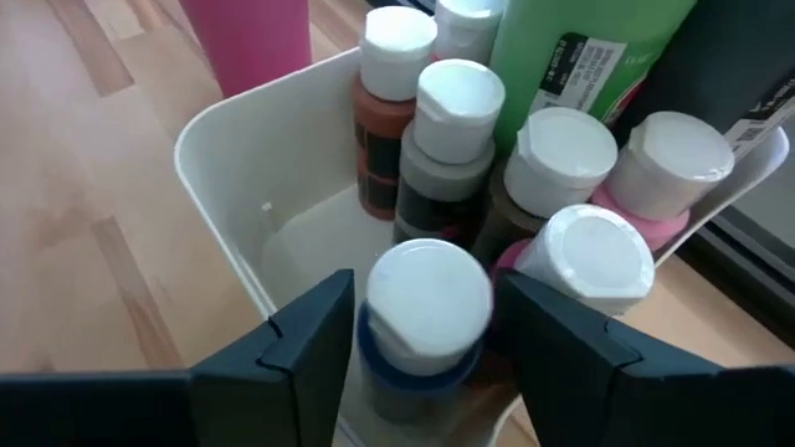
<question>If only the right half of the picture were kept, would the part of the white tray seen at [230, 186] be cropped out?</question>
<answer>Yes</answer>
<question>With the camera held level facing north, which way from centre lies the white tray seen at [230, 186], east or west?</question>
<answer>West</answer>
